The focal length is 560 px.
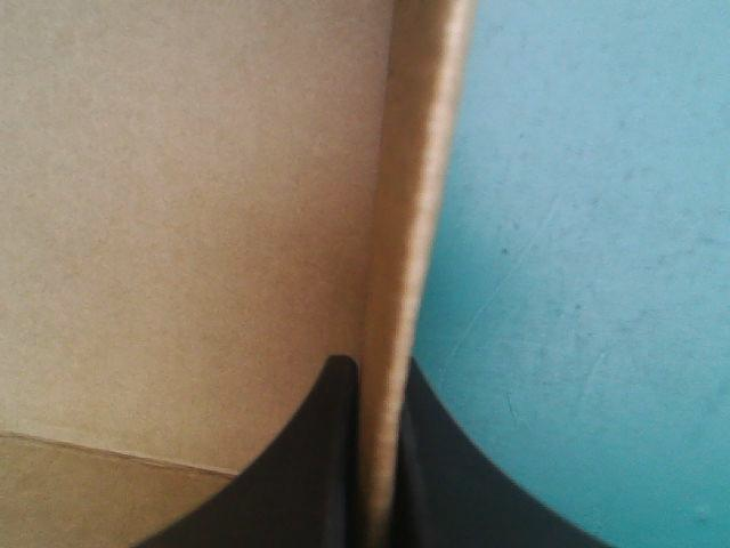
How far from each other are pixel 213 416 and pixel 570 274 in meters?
0.131

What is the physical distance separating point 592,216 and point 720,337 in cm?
5.9

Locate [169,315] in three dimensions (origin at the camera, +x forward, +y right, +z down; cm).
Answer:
(18.7, -6.4, 2.2)

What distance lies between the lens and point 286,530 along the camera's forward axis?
6.1cm

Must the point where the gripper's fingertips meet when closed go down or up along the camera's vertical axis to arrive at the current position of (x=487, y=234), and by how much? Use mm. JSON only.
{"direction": "up", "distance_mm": 37}

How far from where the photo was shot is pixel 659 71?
185mm

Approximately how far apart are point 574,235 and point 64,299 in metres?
0.171

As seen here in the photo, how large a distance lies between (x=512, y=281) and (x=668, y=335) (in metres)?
0.055

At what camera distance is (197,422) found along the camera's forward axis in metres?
0.194

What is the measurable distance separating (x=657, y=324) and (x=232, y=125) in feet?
0.506

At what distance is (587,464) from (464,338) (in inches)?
2.42

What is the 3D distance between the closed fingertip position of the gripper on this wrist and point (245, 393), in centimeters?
8.2

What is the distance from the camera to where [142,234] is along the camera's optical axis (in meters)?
0.180

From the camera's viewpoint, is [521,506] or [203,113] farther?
[203,113]

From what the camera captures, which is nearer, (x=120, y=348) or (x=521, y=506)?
(x=521, y=506)

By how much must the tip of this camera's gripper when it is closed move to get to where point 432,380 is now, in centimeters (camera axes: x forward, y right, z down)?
(7.9, 2.3, 1.5)

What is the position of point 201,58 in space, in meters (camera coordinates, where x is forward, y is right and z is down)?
(0.166, -0.048, -0.055)

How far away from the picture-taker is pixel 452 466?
7.8cm

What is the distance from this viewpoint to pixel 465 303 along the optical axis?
0.198 metres

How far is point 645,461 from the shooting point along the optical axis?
19.8cm

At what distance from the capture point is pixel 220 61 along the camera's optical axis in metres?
0.166

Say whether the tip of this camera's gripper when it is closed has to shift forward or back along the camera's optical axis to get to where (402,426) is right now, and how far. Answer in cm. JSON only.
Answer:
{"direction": "back", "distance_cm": 3.3}

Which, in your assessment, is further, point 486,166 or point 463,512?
point 486,166

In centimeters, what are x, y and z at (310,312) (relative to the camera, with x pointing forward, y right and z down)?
(18.4, -1.7, 2.1)

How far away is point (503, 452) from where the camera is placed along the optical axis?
0.662 feet
